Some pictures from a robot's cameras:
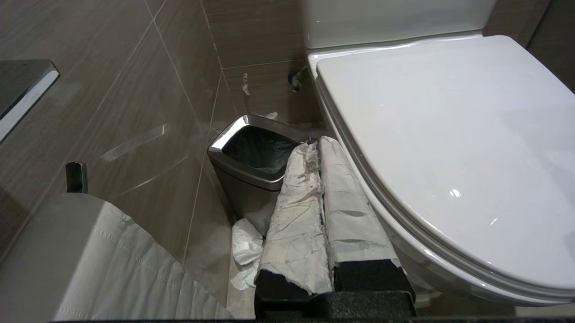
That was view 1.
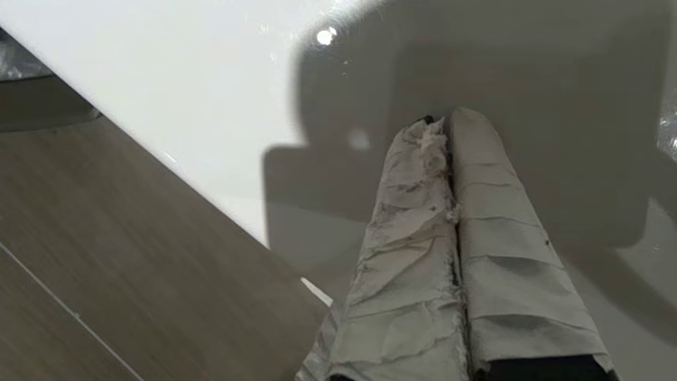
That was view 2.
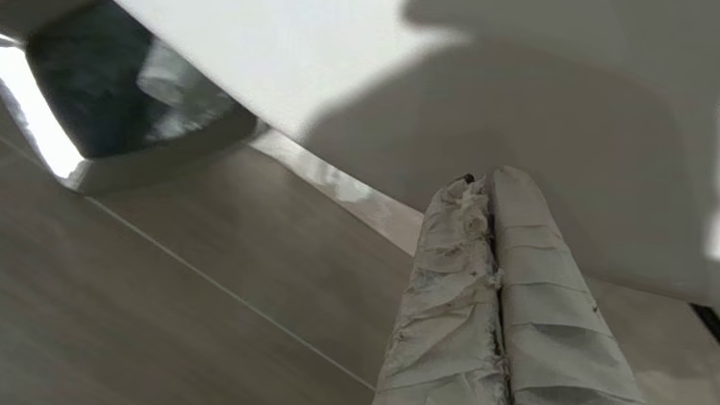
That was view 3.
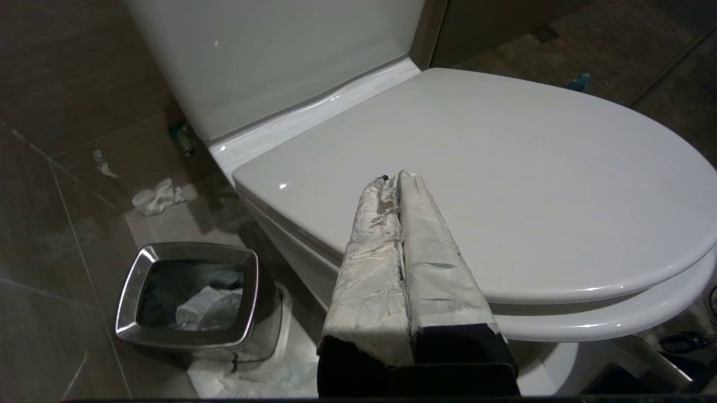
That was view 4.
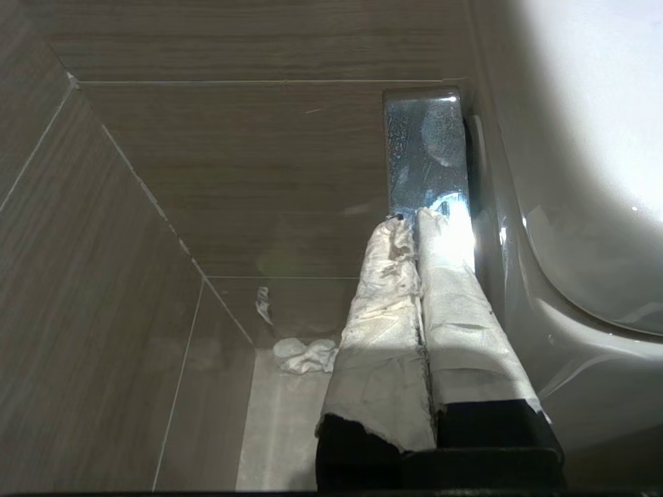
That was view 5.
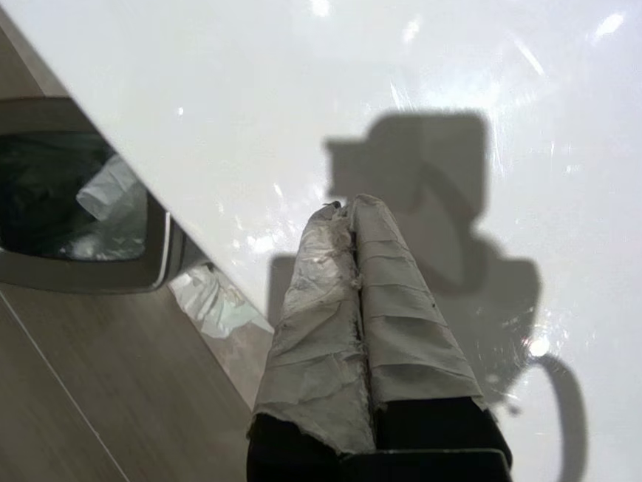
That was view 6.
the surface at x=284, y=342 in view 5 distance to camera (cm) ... 79.9
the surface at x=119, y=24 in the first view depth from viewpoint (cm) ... 41.6
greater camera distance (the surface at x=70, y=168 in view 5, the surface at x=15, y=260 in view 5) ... surface at x=70, y=168 in view 5
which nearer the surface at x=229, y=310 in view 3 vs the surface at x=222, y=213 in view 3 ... surface at x=229, y=310 in view 3
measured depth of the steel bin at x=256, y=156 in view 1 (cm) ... 82.2
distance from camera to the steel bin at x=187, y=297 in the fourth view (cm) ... 75.7
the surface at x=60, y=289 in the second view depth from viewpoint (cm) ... 48.8
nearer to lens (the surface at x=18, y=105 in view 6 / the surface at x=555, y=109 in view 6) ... surface at x=555, y=109 in view 6
